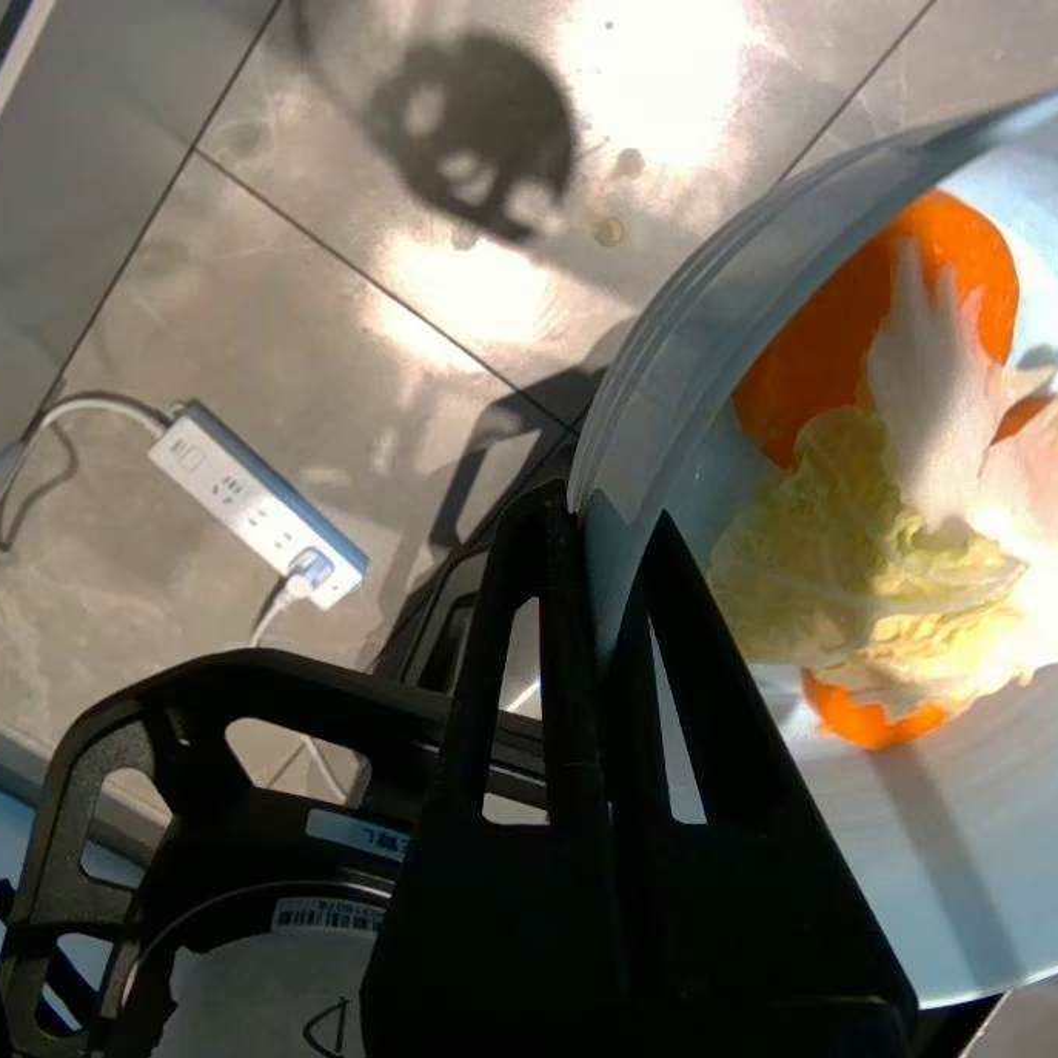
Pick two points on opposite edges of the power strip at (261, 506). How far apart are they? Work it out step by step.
Actual size ≈ 21.0 cm
Opposite edges: (170, 427), (354, 587)
Apparent size = √((354 - 170)² + (587 - 427)²) = 244 px
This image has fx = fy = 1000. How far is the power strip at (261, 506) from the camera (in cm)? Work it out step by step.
Depth = focal length × actual size / apparent size = 1000 × 21.0 / 244 = 86.1 cm
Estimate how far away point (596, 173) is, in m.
0.756
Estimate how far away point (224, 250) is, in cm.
79.6
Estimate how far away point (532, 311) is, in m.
0.809
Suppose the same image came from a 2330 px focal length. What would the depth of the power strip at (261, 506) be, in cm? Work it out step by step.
Depth = focal length × actual size / apparent size = 2330 × 21.0 / 244 = 200.5 cm
